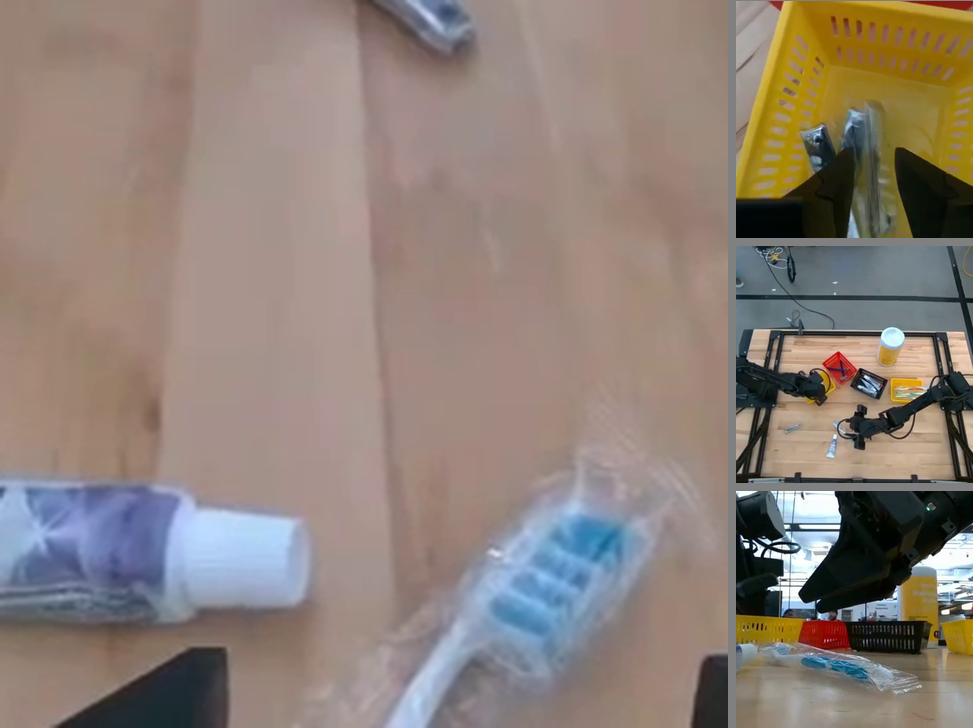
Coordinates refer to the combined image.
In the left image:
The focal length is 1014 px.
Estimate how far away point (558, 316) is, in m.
0.22
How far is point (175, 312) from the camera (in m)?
0.23
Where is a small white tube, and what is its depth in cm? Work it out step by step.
Pixel: (23, 542)
Opposite edges: (30, 618), (33, 481)
Apparent span = sqrt((33 - 30)^2 + (618 - 481)^2) = 137 px
Actual span: about 2.4 cm
Distance = focal length * actual span / apparent span = 1014 * 2.4 / 137 = 17.8 cm
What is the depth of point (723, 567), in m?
0.18
